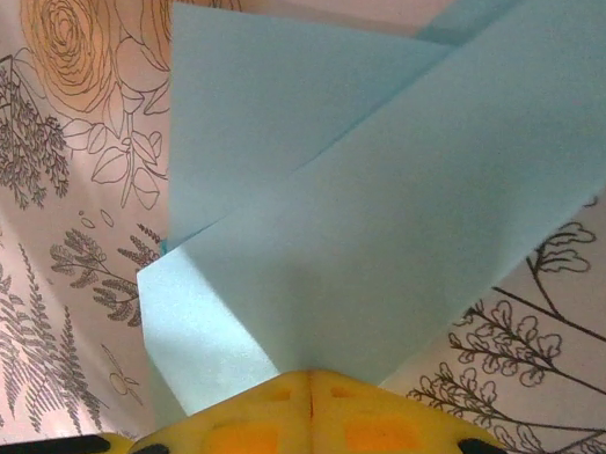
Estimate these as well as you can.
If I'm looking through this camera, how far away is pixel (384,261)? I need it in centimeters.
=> Maybe 8 cm.
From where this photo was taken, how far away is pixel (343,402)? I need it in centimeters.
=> Its depth is about 8 cm.
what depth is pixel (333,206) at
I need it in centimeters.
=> Somewhere near 8 cm.
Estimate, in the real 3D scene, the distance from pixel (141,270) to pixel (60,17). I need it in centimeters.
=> I'd say 6 cm.
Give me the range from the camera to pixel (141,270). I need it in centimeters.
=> Depth: 11 cm.
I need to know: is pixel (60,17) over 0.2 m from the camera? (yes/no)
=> No.
